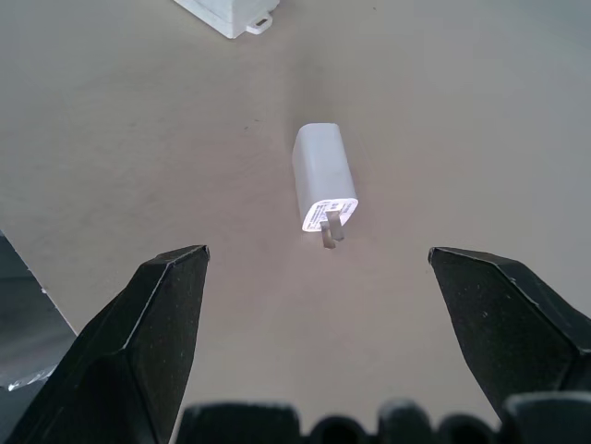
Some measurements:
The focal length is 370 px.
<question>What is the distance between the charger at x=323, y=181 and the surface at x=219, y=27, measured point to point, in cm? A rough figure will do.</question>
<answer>15 cm</answer>
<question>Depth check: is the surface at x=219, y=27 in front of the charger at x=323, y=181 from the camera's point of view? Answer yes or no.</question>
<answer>no</answer>
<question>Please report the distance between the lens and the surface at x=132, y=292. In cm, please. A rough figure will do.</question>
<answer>7 cm</answer>
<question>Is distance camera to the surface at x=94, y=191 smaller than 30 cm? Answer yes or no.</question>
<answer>yes</answer>
